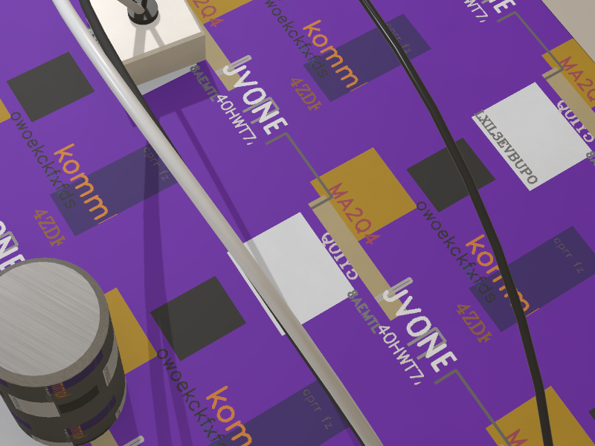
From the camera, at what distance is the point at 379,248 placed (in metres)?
0.71

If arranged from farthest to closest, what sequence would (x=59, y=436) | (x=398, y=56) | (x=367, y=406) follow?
(x=367, y=406) > (x=59, y=436) > (x=398, y=56)

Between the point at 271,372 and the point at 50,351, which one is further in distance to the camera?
the point at 271,372

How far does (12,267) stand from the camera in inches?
22.26

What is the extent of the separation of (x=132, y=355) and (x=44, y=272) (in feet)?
0.42

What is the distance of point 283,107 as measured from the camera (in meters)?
0.75

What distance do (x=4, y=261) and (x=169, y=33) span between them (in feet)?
0.58

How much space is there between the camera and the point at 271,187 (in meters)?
0.73

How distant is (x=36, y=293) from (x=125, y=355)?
127 millimetres

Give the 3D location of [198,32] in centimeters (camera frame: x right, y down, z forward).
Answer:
(-6.2, -12.1, 73.5)

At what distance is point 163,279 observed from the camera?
0.70m

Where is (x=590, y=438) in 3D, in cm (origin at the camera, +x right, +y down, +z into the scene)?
(16.9, 12.4, 67.0)

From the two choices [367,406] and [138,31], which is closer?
[367,406]

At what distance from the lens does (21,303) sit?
1.824ft

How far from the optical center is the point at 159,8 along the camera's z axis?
29.19 inches

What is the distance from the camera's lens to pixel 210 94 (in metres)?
0.75

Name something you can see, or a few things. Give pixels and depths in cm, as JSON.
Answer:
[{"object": "can", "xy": [58, 353], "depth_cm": 54.6}]

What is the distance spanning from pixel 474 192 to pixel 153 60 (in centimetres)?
35.9
